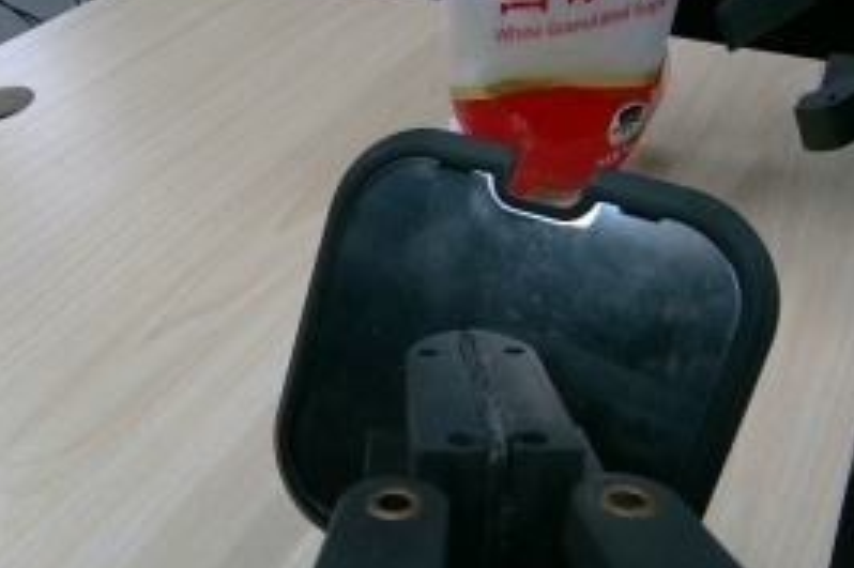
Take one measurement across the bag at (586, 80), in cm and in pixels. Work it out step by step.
Real size ≈ 9.2 cm
Edges: (451, 80), (662, 80)
Apparent size = 662 - 451 = 211 px
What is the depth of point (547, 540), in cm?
8.1
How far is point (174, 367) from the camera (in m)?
0.280
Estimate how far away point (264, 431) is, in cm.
25.6
